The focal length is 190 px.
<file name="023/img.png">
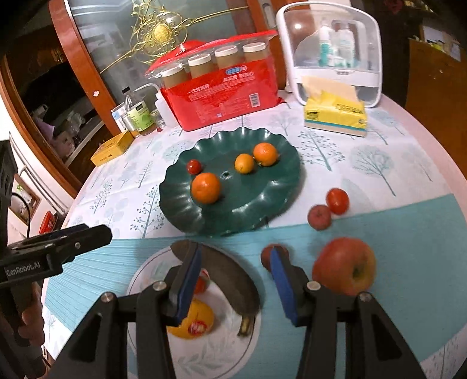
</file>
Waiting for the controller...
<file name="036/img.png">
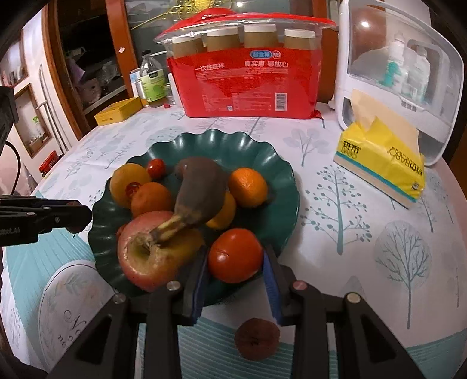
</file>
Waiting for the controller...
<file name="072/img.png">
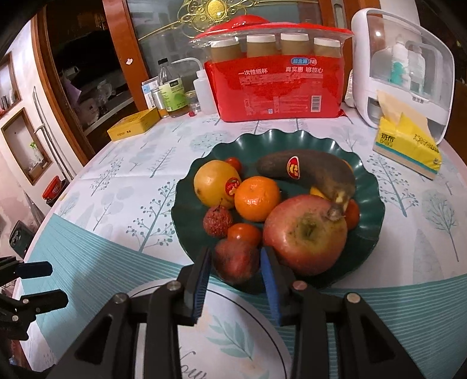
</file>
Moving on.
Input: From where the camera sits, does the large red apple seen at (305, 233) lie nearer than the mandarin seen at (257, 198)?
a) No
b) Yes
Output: b
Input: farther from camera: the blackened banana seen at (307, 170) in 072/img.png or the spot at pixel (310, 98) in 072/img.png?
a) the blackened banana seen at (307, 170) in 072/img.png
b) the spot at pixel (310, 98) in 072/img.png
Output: b
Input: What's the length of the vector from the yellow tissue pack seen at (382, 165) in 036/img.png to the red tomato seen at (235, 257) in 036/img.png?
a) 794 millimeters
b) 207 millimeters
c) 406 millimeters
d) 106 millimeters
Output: b
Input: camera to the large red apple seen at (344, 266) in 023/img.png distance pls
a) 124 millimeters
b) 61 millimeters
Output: a
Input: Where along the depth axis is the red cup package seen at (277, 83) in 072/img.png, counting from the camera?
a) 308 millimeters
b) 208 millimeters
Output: a
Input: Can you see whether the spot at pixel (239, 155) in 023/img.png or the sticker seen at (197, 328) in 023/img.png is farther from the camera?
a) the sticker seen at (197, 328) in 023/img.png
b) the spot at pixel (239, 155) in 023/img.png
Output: b
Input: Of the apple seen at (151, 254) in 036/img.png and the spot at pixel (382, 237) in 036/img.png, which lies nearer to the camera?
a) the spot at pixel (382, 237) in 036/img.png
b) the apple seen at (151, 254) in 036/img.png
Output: b
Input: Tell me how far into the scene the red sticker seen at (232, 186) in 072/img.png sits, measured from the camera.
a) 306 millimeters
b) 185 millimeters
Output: b
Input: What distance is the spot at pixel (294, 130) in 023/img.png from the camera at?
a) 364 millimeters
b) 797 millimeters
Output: a
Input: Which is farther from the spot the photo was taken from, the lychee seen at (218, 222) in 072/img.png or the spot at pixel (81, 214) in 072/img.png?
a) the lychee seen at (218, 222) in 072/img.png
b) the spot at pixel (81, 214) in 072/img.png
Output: b
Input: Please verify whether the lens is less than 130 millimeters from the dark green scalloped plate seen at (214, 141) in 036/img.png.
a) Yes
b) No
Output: b
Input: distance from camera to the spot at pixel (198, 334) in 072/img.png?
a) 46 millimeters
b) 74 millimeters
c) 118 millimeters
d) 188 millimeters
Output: c
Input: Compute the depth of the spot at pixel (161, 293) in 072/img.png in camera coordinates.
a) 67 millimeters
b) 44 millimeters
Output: a
